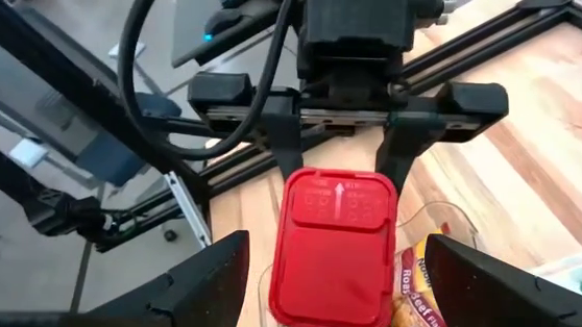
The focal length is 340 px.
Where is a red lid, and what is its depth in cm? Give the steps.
Pixel: (334, 250)
Endpoints: (276, 247), (393, 256)
Size in the image = √((393 − 276)² + (256 − 247)²) = 117 px
True size ≈ 4.6 cm
Depth = focal length × true size / size in the image = 340 × 4.6 / 117 = 13.4 cm
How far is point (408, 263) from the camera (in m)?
0.366
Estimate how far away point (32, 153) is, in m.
1.418
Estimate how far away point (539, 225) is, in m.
0.422
